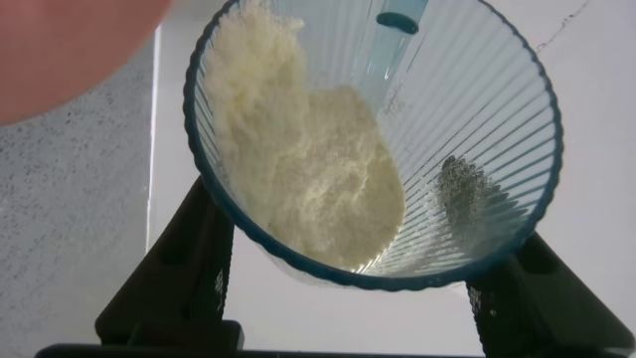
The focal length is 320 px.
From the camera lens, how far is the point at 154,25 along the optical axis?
117mm

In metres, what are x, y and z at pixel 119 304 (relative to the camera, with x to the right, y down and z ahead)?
(-0.040, 0.025, 0.065)

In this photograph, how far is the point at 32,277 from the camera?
27.7 centimetres

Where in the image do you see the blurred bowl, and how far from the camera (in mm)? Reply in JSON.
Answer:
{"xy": [69, 50], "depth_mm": 101}

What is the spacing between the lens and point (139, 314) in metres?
0.064

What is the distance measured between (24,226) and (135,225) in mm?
255

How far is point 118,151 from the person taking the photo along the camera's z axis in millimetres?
310

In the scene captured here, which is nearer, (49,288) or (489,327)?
(489,327)

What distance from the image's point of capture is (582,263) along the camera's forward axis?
0.304m

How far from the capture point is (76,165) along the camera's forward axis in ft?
0.833

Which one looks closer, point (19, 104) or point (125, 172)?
point (19, 104)

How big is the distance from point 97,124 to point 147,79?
64 mm

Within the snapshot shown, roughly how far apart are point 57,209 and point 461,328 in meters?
0.481

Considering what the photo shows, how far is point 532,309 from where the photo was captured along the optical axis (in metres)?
0.069

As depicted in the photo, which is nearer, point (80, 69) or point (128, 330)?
point (128, 330)

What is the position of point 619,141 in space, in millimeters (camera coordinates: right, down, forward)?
(212, -28, 223)

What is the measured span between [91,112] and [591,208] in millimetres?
401

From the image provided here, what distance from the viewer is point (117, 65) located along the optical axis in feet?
0.357

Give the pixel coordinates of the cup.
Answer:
(477, 129)
